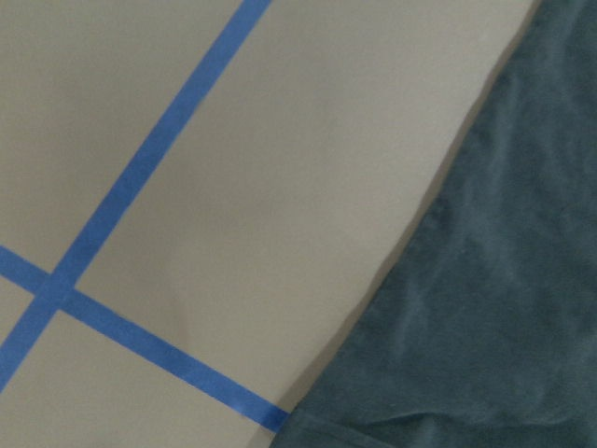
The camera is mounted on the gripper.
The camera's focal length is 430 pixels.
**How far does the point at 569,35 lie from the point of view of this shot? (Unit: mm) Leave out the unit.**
199

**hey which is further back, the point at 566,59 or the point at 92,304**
point at 566,59

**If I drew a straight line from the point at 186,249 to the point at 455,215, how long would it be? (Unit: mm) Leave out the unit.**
115

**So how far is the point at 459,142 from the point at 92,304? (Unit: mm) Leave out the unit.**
165

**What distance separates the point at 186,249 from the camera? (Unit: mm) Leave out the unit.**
170

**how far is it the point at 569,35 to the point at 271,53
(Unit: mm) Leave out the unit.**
139

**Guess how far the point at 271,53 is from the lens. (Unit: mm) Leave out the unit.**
175

